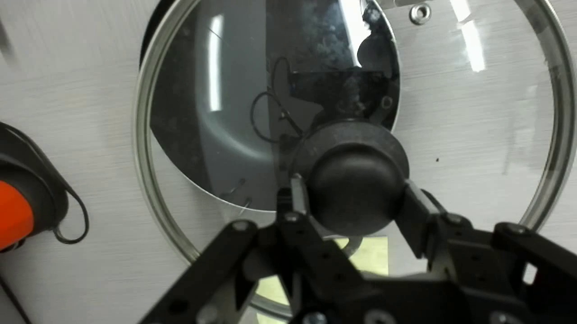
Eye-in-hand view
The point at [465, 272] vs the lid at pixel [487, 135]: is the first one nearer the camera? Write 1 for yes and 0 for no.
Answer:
1
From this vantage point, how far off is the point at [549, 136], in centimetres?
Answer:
roughly 39.7 cm
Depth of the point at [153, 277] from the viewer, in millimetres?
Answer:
roughly 541 mm
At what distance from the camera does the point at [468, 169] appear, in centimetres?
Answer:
roughly 42.5 cm
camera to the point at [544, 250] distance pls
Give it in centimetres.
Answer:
roughly 10.8 cm
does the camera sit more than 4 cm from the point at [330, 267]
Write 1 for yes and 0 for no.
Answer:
1
